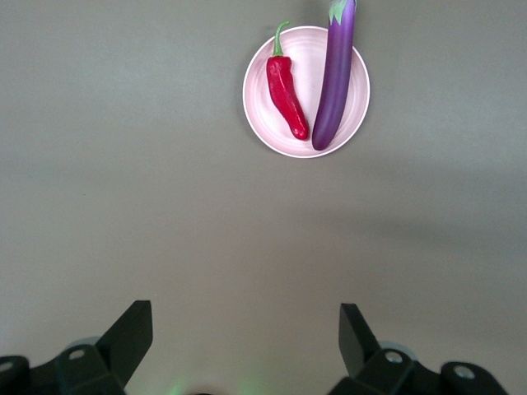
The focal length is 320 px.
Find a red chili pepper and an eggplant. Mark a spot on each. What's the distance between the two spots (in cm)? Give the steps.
Red chili pepper: pixel (284, 98), depth ≈ 49.0 cm
Eggplant: pixel (338, 69), depth ≈ 45.1 cm
Gap in the image plane ≈ 7.9 cm
Depth gap = 49.0 - 45.1 = 3.9 cm
Distance = sqrt(gap in the image plane^2 + depth gap^2) = sqrt(7.9^2 + 3.9^2) = 8.8 cm
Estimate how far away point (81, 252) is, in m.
0.61
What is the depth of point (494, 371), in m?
0.64
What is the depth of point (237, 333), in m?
0.64
